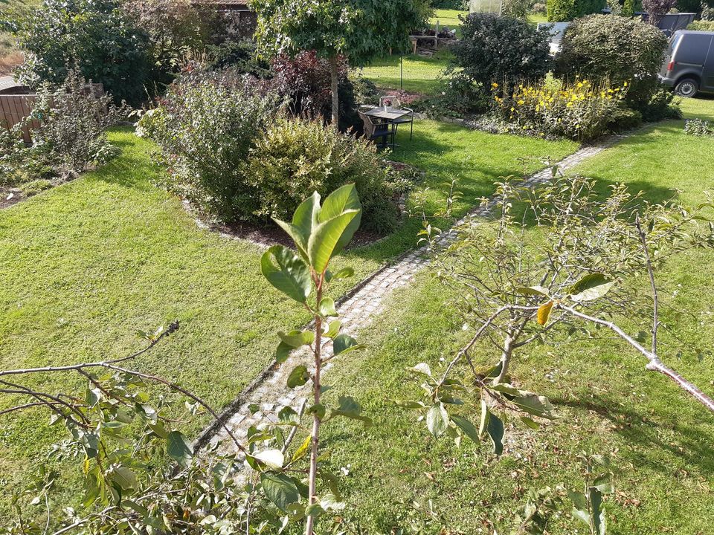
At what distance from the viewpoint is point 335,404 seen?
13.3ft

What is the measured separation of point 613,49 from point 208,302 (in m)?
12.1

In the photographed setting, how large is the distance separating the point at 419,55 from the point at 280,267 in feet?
81.6

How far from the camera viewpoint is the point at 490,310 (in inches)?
166

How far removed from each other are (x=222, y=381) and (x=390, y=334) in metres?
1.68

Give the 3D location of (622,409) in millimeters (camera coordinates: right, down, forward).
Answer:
(2193, 1172, 4055)

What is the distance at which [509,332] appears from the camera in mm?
3562

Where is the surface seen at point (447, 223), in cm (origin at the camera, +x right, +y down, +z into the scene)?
(136, -66, 736)

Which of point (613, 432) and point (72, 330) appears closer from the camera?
point (613, 432)

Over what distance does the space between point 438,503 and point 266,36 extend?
27.9 feet

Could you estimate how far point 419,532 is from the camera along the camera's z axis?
215 centimetres

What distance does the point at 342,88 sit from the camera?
1056 centimetres

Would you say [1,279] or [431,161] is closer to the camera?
[1,279]

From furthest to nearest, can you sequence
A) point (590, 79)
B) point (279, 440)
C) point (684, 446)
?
point (590, 79) → point (684, 446) → point (279, 440)

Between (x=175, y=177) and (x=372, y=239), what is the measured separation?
10.7ft

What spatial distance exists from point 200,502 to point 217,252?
4.72 metres

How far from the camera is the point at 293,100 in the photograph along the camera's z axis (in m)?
9.75

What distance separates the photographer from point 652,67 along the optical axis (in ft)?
40.4

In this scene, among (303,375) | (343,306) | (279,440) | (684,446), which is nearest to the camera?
(303,375)

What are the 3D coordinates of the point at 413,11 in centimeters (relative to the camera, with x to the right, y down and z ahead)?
(100, -451, 862)

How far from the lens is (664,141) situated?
36.3ft

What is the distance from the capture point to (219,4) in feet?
52.4

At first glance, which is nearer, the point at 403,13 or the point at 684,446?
the point at 684,446
